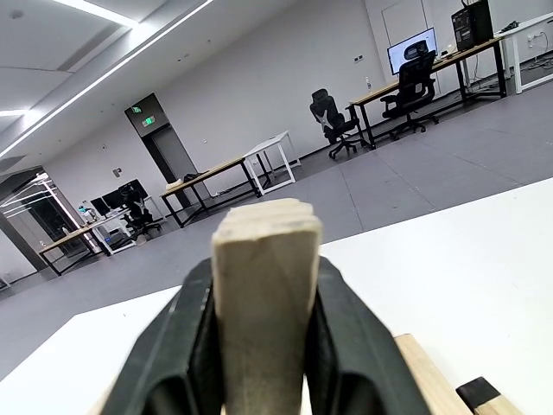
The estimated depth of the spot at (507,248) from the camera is 11 inches.
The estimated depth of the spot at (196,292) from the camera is 3 inches.
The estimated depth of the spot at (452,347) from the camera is 9 inches.
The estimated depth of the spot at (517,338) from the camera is 8 inches.
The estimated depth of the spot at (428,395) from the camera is 7 inches.
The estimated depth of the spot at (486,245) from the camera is 12 inches.
